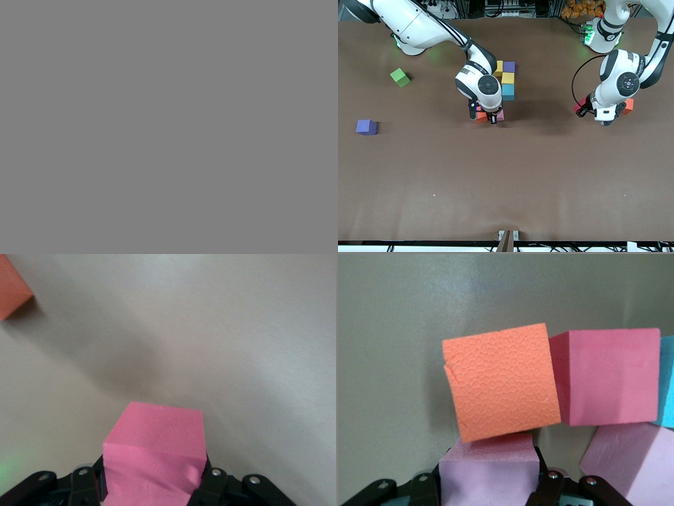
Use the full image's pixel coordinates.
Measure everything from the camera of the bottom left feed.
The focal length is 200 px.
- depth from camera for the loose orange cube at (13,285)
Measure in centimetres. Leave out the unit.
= 21.5
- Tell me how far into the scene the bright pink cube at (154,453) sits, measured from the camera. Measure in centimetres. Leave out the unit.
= 11.4
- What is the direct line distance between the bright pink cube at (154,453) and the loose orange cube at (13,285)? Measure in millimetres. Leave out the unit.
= 236
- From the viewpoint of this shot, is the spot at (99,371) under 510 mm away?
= Yes
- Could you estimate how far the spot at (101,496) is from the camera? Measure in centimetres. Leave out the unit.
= 11.7
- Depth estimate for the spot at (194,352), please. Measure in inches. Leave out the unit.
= 9.3
